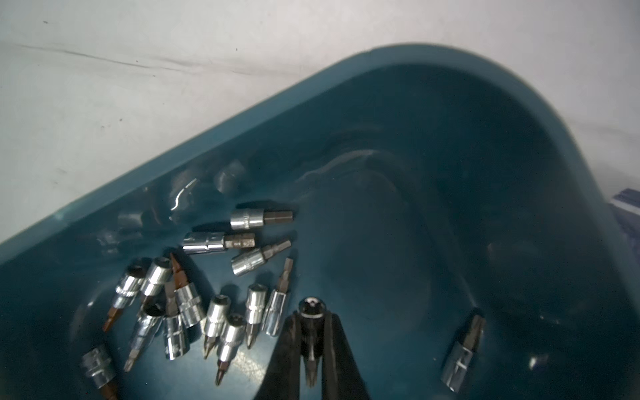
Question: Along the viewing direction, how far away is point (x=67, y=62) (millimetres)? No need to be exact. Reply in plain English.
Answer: Approximately 134 mm.

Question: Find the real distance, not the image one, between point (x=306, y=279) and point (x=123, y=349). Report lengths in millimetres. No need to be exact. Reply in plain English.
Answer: That's roughly 114 mm.

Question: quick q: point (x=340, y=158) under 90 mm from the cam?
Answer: No.

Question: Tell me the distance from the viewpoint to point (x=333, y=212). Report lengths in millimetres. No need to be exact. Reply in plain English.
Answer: 127 mm or so.

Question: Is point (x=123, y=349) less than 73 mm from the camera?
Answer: No.

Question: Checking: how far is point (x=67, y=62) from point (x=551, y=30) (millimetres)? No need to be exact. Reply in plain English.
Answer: Roughly 282 mm in a straight line.

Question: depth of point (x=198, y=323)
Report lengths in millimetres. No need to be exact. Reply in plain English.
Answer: Its depth is about 126 mm.

